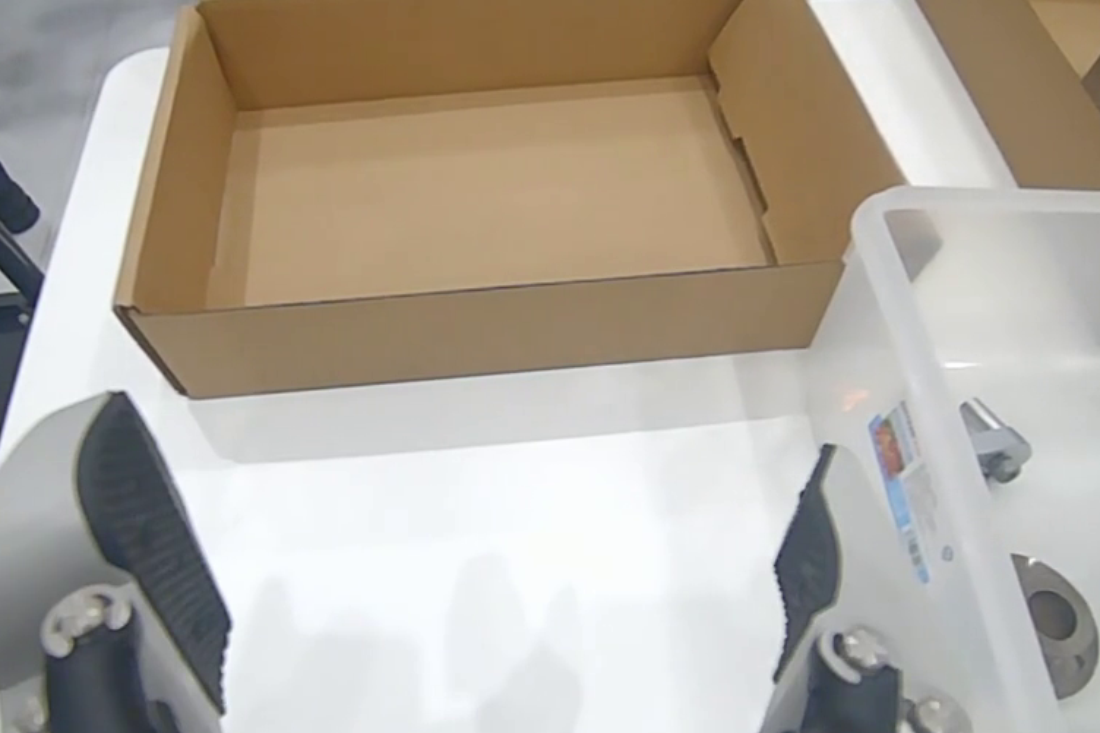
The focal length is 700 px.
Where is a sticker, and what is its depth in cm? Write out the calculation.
Position in the image: (894, 439)
Opposite edges: (886, 415), (930, 556)
Size in the image = sqrt((930 - 886)**2 + (556 - 415)**2) = 148 px
True size ~ 4.9 cm
Depth = focal length * true size / size in the image = 700 * 4.9 / 148 = 23.2 cm
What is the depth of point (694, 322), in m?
0.295
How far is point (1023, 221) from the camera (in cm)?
24.7
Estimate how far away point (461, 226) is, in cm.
36.3
